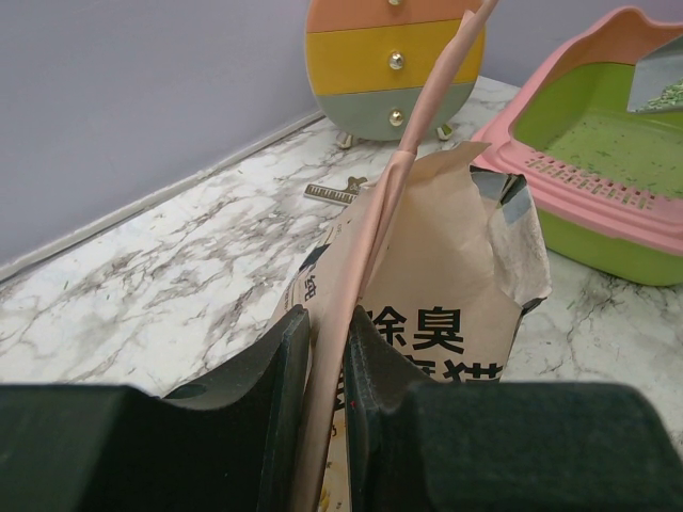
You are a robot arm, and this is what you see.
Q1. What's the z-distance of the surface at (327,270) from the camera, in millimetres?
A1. 149 millimetres

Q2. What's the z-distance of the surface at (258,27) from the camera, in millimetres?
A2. 603 millimetres

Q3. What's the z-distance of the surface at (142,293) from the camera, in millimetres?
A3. 476 millimetres

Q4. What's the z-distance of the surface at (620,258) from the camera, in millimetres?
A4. 399 millimetres

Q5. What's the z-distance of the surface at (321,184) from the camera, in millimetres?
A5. 591 millimetres

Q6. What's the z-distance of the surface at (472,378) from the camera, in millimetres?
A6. 184 millimetres

